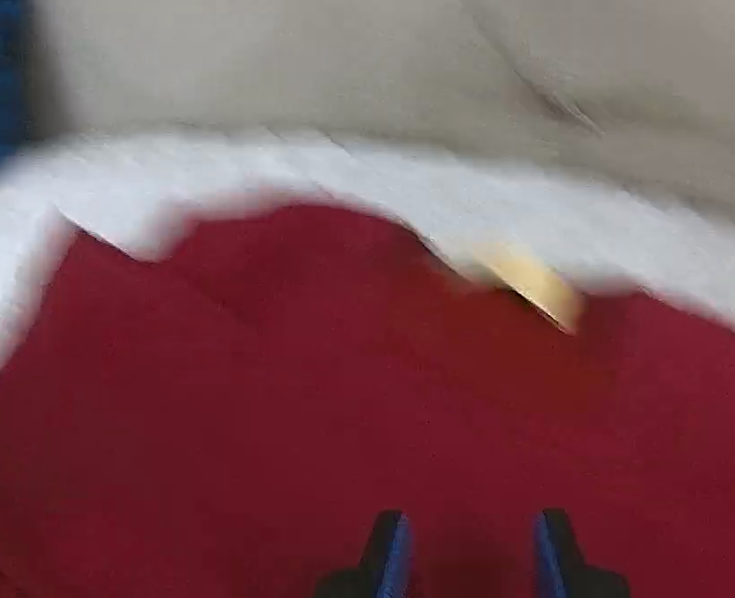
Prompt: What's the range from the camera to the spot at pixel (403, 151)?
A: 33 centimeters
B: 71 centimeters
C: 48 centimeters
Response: A

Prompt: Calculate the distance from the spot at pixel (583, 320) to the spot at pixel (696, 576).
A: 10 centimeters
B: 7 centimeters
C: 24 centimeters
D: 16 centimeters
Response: A

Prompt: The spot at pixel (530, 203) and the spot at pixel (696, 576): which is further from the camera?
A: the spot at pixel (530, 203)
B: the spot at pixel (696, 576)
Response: A

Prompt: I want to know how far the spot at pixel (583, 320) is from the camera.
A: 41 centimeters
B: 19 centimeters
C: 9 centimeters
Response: B

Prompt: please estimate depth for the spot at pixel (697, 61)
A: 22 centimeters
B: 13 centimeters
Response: A

